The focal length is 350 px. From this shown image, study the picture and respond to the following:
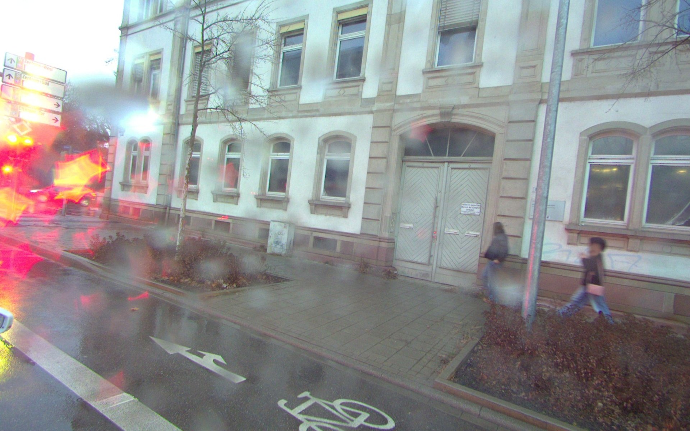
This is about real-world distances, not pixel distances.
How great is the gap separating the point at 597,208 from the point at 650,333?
2.49 m

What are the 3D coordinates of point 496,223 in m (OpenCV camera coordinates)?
(3.54, -0.03, 8.39)

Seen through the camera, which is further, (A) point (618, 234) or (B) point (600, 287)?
(A) point (618, 234)

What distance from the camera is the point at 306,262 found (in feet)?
34.6

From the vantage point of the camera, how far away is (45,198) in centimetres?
2769

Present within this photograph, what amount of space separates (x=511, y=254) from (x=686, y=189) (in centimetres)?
343

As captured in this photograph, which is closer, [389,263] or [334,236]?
[389,263]

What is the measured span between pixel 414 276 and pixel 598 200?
4.56m

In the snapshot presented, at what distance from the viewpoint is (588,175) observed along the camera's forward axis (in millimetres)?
7668

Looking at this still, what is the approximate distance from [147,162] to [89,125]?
248cm

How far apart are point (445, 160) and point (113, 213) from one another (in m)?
16.2

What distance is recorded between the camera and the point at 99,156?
14956mm

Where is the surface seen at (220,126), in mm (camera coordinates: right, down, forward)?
(-4924, -3707, 13819)

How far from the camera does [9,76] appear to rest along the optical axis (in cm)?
1437

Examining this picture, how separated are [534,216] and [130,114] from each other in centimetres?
1787

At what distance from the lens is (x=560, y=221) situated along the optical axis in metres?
7.75

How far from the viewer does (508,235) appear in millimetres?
7375

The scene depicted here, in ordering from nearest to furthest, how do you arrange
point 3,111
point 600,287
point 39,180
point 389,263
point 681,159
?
point 600,287
point 681,159
point 389,263
point 3,111
point 39,180

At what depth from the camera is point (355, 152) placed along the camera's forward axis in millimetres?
10499

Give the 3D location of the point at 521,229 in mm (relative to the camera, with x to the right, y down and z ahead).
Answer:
(3973, 95, 8033)

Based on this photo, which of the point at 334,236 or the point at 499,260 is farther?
the point at 334,236

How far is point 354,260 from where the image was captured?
10.3m

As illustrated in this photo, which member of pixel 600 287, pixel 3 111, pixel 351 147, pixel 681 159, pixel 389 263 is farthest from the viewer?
pixel 3 111
